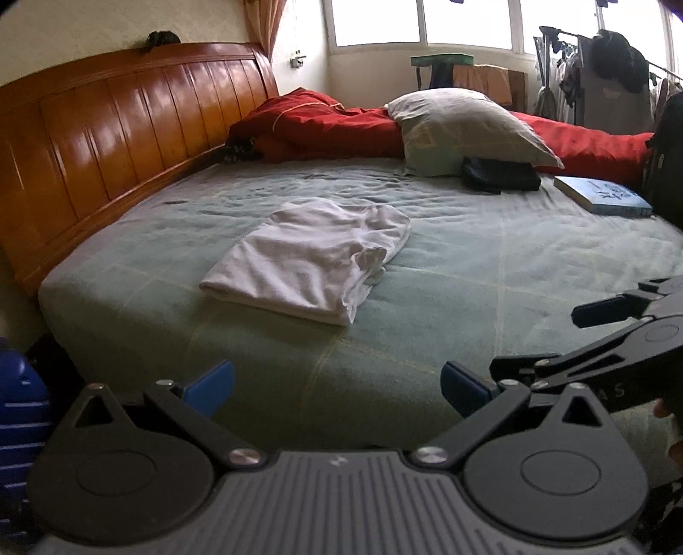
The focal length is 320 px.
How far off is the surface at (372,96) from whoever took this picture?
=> About 2289 mm.
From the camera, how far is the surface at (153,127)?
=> About 846 mm.
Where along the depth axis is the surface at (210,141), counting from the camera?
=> About 1112 mm.
